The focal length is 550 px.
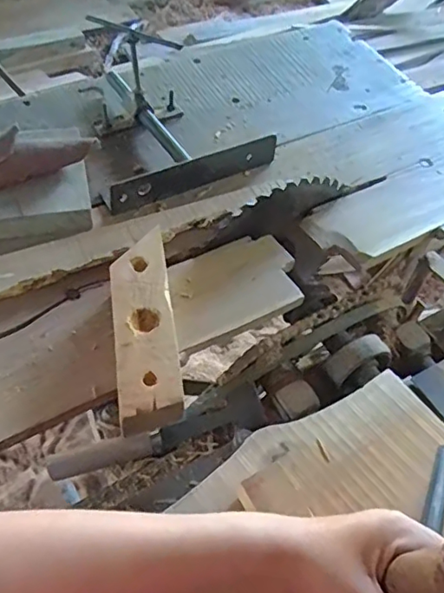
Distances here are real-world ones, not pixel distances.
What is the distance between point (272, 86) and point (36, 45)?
6.013 feet

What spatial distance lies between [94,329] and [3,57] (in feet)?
6.60

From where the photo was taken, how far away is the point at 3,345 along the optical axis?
1.965ft

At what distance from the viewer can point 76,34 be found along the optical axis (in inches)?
97.74

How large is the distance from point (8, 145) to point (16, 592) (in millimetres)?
520

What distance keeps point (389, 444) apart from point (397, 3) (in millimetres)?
2407

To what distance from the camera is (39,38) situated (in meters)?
2.37

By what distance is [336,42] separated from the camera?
1.03 metres

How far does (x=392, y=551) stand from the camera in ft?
1.03

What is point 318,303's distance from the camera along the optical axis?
0.74 meters

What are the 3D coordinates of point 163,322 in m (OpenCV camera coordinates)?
(-0.061, 0.027, 0.570)

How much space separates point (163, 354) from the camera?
540 millimetres

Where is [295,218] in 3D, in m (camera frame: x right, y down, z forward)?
(0.099, -0.106, 0.742)

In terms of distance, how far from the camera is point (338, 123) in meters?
0.89

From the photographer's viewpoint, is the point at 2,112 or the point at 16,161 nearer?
the point at 16,161

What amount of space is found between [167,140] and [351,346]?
0.41 m

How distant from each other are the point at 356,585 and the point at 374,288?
0.49 metres

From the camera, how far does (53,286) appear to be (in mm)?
639

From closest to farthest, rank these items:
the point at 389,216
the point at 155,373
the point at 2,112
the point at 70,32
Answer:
the point at 155,373, the point at 389,216, the point at 2,112, the point at 70,32

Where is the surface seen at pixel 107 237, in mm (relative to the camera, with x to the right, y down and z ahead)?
(-138, -72, 665)

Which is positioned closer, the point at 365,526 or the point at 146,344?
the point at 365,526

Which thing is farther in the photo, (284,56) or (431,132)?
(284,56)

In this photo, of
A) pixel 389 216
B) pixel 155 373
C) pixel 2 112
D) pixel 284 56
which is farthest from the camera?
pixel 284 56
